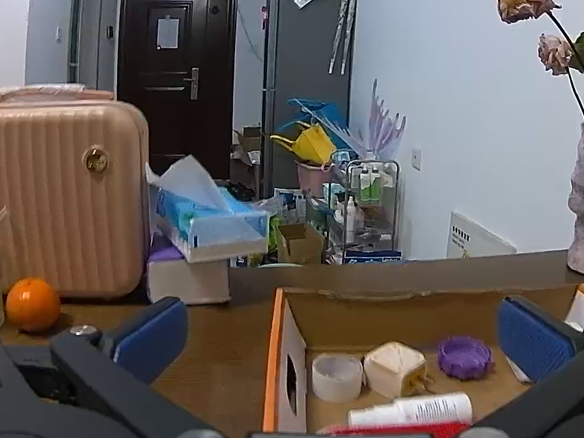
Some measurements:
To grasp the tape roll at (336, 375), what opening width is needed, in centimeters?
~4.6 centimeters
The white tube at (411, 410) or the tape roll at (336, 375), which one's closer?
The white tube
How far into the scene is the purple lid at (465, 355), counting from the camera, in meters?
~0.437 meters
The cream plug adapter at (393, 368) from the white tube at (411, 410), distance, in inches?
~2.1 inches
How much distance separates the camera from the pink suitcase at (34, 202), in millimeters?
~474 millimeters
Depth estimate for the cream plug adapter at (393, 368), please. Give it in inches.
~15.4 inches
